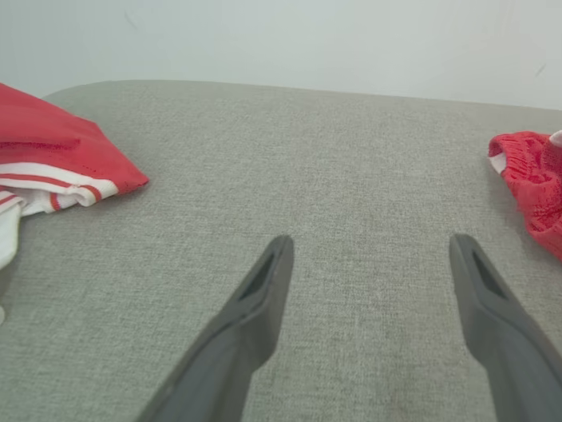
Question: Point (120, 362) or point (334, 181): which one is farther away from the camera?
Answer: Point (334, 181)

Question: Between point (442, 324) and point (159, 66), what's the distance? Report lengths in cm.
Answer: ~63.5 centimeters

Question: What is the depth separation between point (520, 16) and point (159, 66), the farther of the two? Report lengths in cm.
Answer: ~17.5 centimeters

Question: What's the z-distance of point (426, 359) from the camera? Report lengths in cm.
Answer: ~16.1 centimeters

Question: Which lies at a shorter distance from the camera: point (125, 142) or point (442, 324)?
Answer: Point (442, 324)

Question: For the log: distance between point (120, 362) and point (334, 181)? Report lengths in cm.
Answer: ~16.0 centimeters

